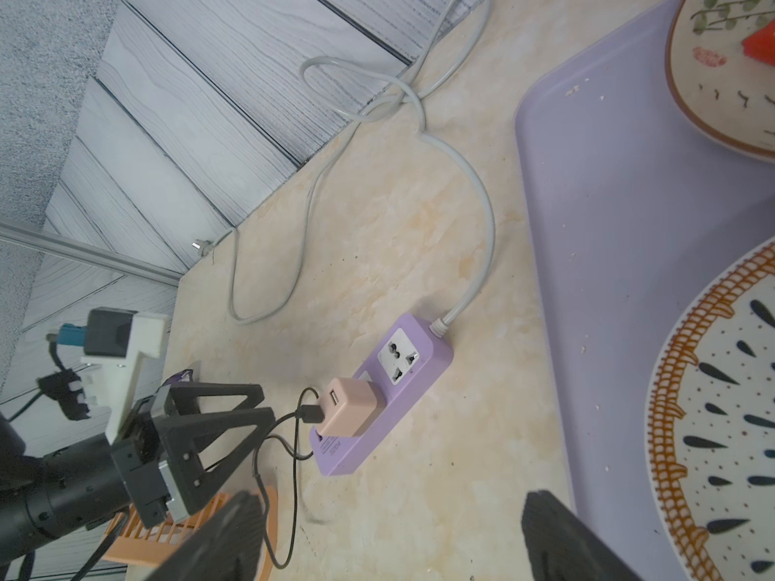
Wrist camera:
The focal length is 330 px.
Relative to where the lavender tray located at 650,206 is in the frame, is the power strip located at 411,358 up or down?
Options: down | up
down
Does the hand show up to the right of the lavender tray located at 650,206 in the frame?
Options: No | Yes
No
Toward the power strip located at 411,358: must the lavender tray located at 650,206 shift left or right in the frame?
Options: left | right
left
